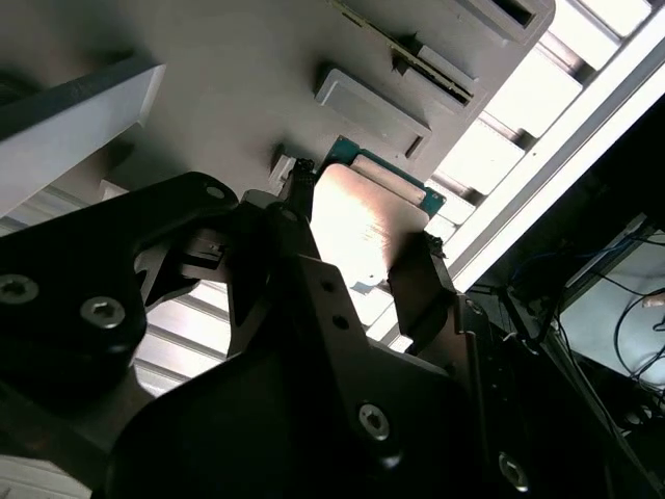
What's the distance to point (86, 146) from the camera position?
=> roughly 6.1 inches
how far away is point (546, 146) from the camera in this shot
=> roughly 8.7 inches
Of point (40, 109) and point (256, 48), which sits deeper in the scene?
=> point (256, 48)
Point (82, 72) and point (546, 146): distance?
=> roughly 9.4 inches
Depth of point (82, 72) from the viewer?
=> roughly 7.7 inches
